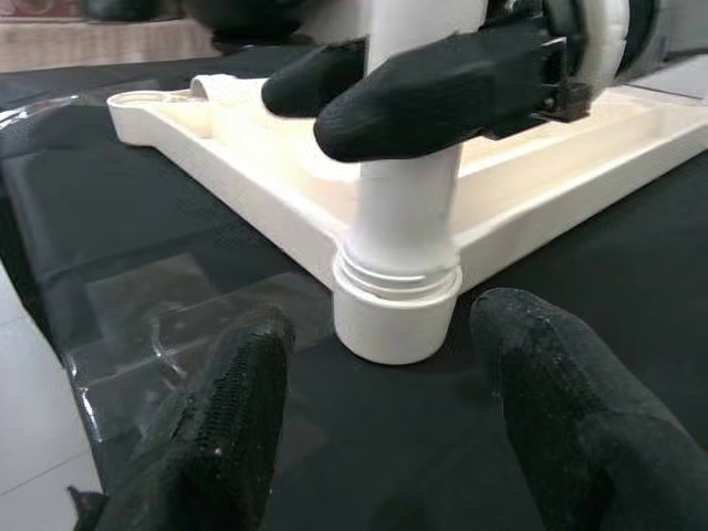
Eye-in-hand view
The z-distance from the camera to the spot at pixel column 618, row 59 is 14cm.
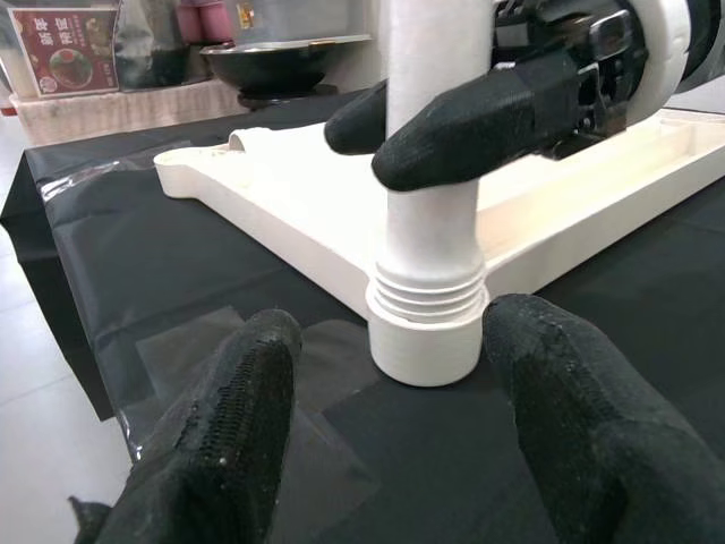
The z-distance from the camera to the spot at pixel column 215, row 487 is 6cm.
